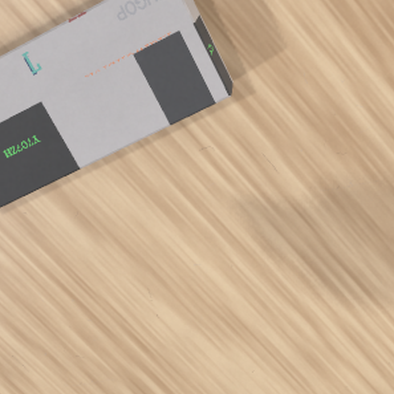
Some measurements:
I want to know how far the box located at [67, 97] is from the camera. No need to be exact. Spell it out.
twenty-eight centimetres
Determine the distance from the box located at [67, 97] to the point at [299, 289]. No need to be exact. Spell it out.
thirteen centimetres
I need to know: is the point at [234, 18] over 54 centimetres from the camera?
nope
